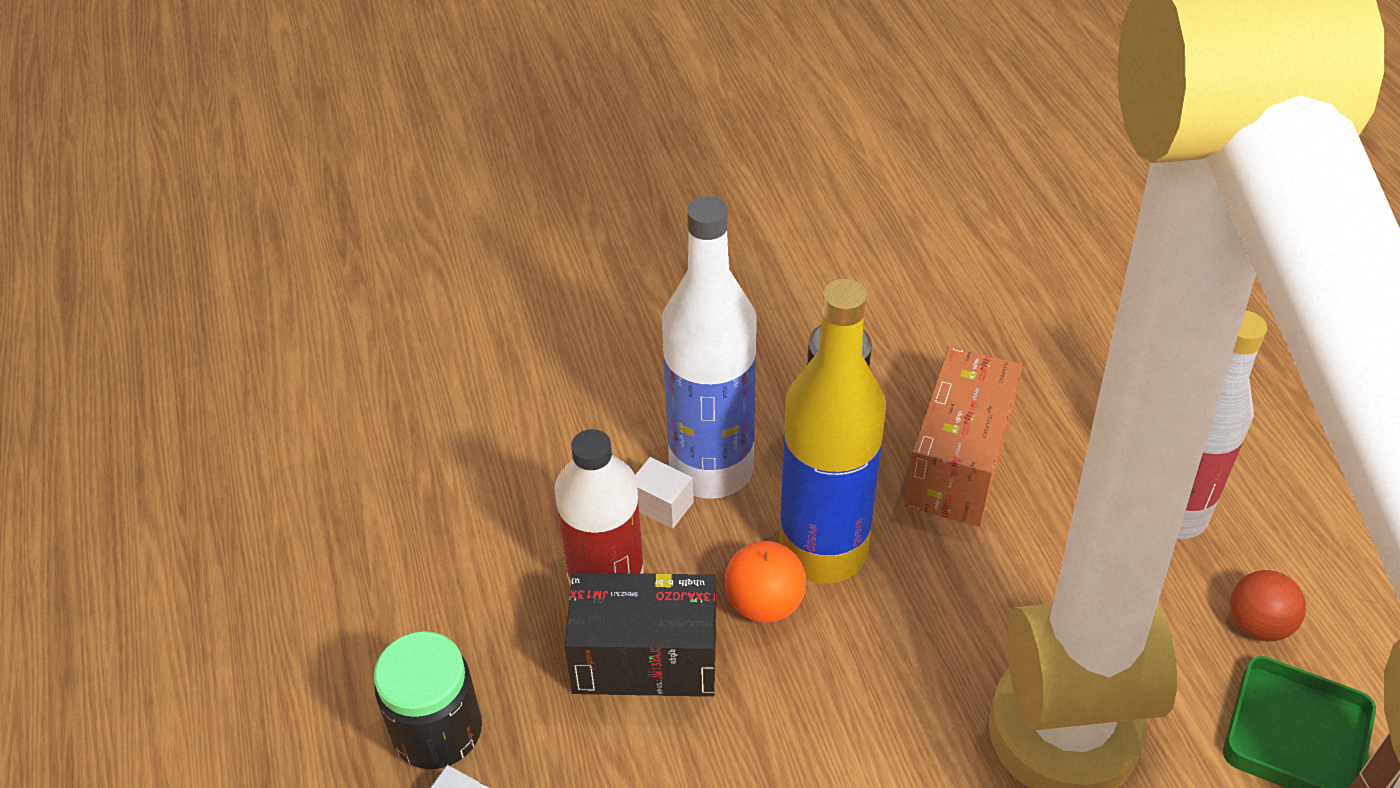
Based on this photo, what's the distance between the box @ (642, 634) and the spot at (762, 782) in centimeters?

14.3

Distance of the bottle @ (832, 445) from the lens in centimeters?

105.2

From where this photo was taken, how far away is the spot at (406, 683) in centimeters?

102.2

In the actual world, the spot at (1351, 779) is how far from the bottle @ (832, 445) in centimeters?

46.2

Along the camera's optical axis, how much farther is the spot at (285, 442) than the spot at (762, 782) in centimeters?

23.1

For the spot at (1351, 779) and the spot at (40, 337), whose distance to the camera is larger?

spot at (40, 337)

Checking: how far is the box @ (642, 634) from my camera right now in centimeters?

107.2

